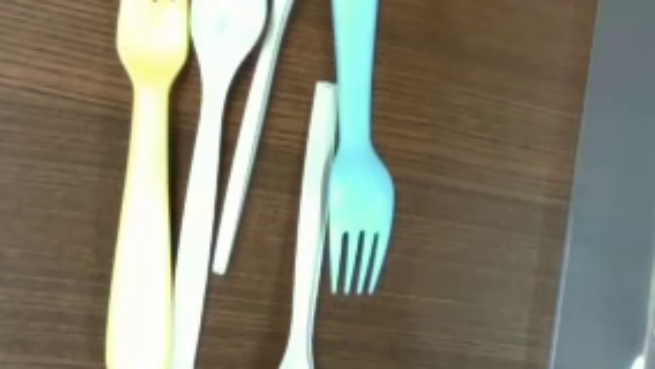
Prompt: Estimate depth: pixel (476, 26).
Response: 31.3 cm.

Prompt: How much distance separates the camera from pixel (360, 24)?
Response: 29.1 cm.

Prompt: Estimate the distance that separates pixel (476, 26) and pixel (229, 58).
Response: 10.8 cm.

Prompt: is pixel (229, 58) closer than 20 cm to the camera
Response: No.

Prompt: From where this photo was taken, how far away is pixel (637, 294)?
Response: 29.2 cm.

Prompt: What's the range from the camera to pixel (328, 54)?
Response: 29.0 cm.

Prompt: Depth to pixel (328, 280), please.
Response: 27.9 cm.

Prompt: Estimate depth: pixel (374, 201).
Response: 27.7 cm.

